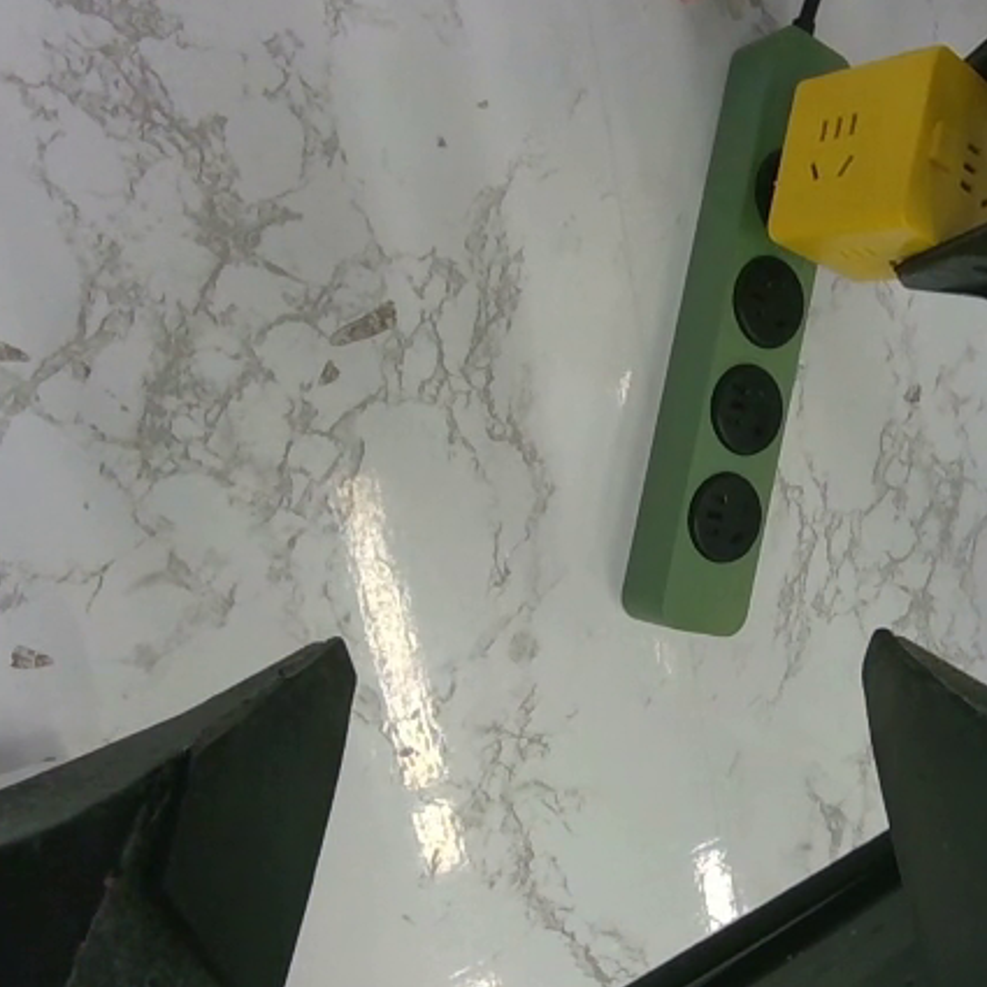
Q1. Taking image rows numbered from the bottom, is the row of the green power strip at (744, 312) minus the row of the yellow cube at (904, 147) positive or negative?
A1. negative

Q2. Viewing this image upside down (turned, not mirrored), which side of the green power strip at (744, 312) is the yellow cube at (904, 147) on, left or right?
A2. left

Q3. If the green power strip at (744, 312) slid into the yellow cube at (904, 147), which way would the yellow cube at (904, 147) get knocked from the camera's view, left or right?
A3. right

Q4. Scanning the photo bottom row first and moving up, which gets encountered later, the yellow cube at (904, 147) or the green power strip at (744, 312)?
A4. the yellow cube

